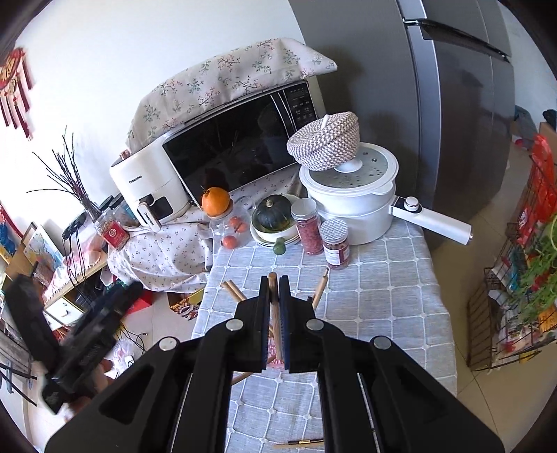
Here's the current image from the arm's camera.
(1) Find the real distance, not the image one, between the spot at column 344, row 327 and the spot at column 426, row 290. I need it in m.
Solution: Looks like 0.201 m.
(2) the depth at the spot at column 426, row 290, in m?
Solution: It's about 0.369 m away.
(3) How far is the spot at column 354, row 128 located from the spot at column 225, row 234, in m?
Solution: Around 0.476 m.
(4) How far back from the lens is the spot at column 140, row 314, in m?
Solution: That's 1.003 m.
(5) 0.2 m — is the spot at column 402, row 274 closer than that to the camera? Return a boolean.
Solution: False
(6) I'd like to know which is nearer the camera: the spot at column 225, row 234 or the spot at column 344, row 327.
Solution: The spot at column 344, row 327 is in front.
